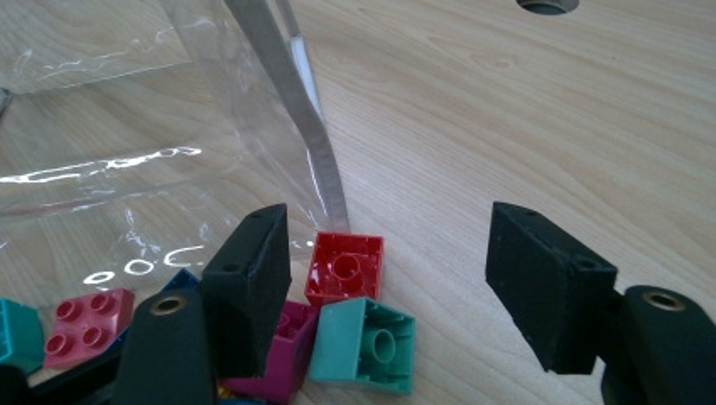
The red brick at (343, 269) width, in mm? 32 mm
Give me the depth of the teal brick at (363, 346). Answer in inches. 5.7 in
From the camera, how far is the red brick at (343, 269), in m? 0.168 m
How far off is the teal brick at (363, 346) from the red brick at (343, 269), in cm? 3.7 cm
